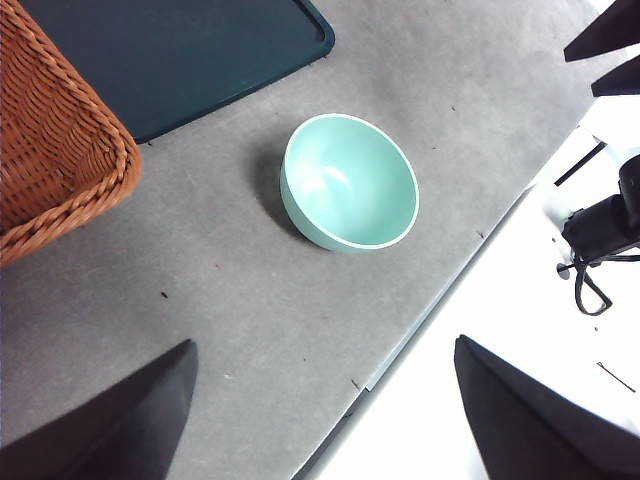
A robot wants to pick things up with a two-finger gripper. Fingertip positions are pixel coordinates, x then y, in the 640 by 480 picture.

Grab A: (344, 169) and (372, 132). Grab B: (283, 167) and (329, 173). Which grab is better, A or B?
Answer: A

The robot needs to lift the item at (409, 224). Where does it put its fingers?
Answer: [[286, 259], [307, 200]]

